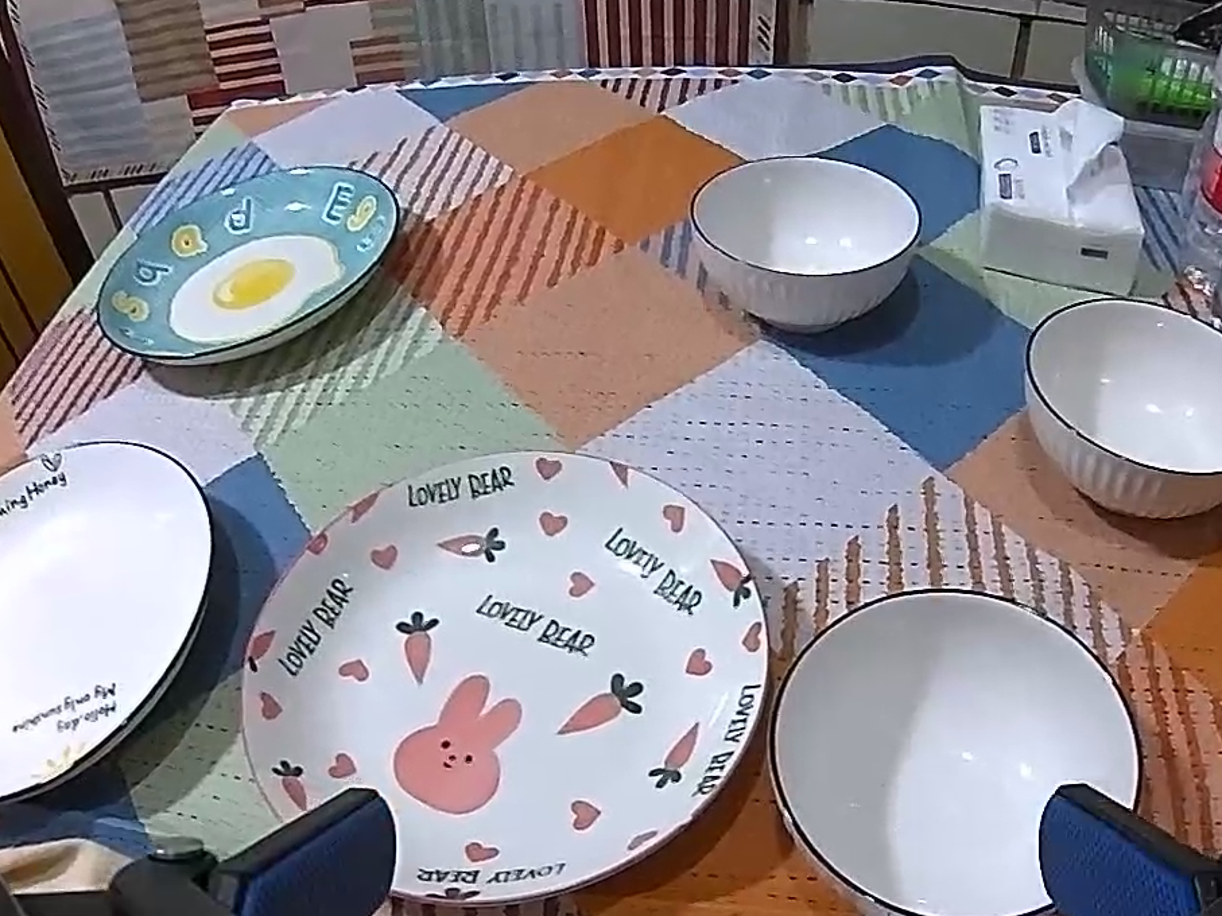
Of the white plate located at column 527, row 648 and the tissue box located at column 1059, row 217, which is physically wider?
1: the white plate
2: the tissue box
1
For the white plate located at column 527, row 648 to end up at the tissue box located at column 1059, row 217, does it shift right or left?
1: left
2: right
2
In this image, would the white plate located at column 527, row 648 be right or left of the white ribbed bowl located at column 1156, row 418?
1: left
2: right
1
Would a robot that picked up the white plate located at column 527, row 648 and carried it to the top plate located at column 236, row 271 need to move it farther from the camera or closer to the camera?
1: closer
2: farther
2
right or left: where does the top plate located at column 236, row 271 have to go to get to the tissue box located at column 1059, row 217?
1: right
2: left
1
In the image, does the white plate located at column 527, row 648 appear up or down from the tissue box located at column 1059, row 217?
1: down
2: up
1
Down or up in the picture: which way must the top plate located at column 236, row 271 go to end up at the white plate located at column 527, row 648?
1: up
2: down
2
